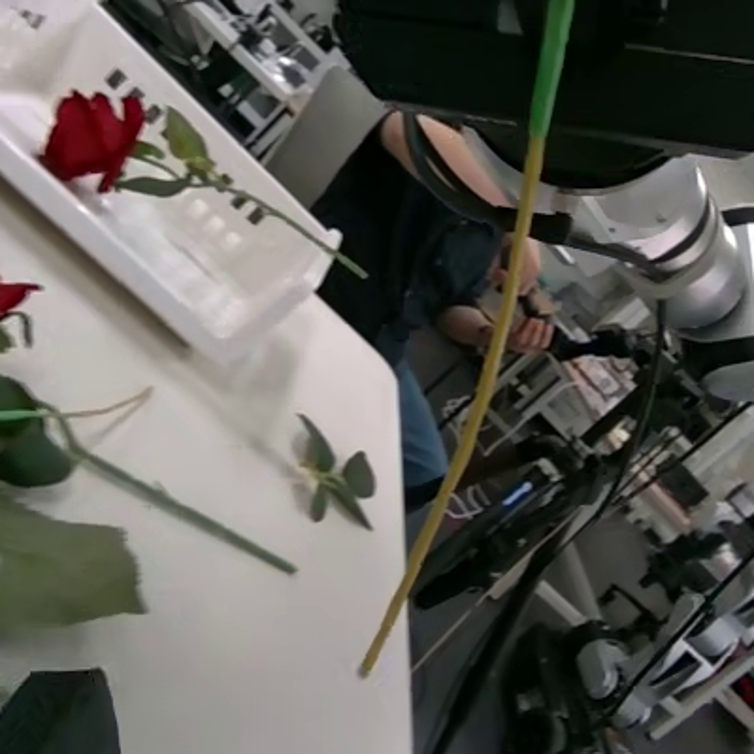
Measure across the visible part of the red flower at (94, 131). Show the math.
Physical span ~ 7.4 cm
Edge pixels: (78, 176), (106, 98)
Apparent span = sqrt((106 - 78)**2 + (176 - 98)**2) = 83 px
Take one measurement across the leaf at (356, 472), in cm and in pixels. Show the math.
Physical span ~ 4.0 cm
Edge pixels: (350, 459), (369, 496)
Apparent span = sqrt((369 - 350)**2 + (496 - 459)**2) = 42 px
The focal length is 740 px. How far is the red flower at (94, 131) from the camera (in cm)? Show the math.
Depth = focal length * physical span / apparent span = 740 * 7.4 / 83 = 66.0 cm
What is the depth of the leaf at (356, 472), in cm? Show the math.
Depth = focal length * physical span / apparent span = 740 * 4.0 / 42 = 70.5 cm
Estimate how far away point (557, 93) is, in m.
0.166
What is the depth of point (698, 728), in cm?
346.4
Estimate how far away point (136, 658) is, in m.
0.349
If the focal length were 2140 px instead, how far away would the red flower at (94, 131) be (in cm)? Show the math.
Depth = focal length * physical span / apparent span = 2140 * 7.4 / 83 = 190.8 cm
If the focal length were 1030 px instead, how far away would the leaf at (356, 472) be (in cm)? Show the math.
Depth = focal length * physical span / apparent span = 1030 * 4.0 / 42 = 98.1 cm
